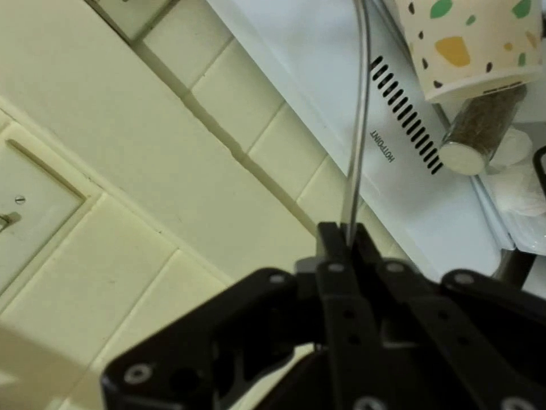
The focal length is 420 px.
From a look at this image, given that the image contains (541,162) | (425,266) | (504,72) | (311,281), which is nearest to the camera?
(311,281)

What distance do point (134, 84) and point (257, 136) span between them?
128 mm

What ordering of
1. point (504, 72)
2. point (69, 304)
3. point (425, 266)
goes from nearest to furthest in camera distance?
point (504, 72) → point (69, 304) → point (425, 266)

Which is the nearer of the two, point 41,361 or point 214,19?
point 41,361

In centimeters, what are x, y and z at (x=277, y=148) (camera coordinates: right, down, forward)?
(0.5, -5.7, 42.8)

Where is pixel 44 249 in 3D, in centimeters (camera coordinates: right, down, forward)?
(-17.5, 3.4, 31.6)

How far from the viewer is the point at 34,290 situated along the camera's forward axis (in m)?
0.314

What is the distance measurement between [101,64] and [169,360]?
293 mm

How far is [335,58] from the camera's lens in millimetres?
373

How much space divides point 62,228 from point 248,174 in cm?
16.9

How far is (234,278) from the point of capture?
1.312ft

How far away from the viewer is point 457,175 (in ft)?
1.592

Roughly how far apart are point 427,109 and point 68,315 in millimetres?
384

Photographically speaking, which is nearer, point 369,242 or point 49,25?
point 369,242

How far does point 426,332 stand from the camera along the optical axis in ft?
0.302

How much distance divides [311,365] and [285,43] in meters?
0.315

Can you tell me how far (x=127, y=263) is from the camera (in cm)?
35.4

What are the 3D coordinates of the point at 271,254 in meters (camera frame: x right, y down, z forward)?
(-0.002, 0.051, 0.423)

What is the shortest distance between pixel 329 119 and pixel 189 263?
0.189m

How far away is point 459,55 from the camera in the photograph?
0.701ft

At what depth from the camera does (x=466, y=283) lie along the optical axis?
0.118 metres

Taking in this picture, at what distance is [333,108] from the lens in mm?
395
